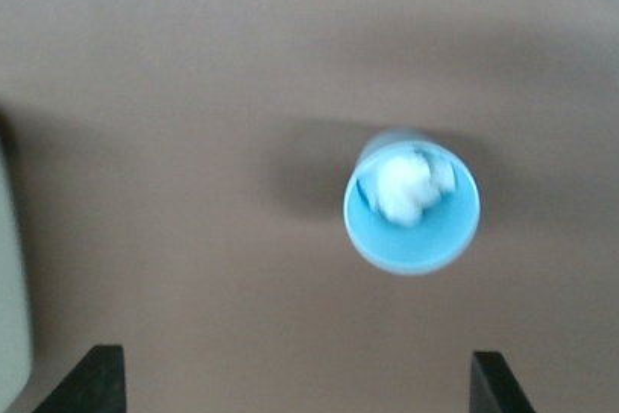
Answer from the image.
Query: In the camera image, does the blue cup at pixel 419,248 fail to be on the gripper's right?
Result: no
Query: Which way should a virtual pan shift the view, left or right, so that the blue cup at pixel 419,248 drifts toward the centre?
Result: right
